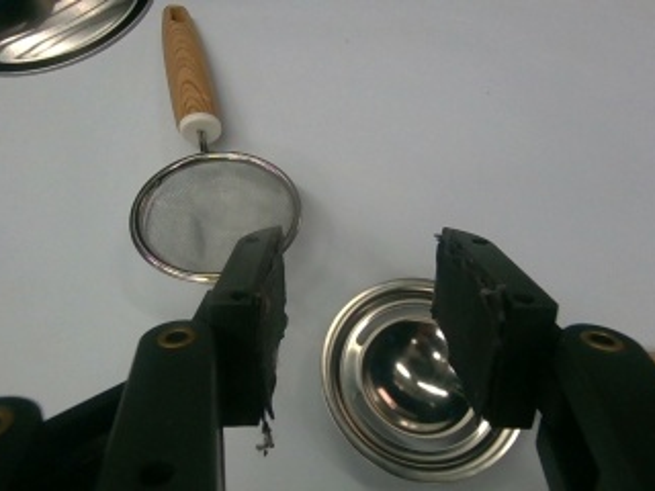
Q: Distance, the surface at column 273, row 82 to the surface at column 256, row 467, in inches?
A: about 7.8 in
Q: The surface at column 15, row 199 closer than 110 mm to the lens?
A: no
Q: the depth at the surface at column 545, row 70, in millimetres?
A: about 253 mm
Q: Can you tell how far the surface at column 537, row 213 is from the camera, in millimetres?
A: about 209 mm
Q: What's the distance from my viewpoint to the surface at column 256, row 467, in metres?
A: about 0.162 m
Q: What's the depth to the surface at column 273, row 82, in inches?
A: about 10.1 in
